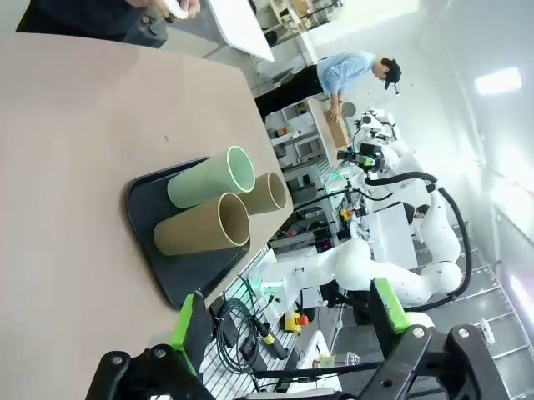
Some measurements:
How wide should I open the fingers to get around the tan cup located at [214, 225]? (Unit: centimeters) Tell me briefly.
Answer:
7.2 cm wide.
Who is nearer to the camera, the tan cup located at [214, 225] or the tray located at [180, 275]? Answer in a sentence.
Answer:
The tan cup is in front.
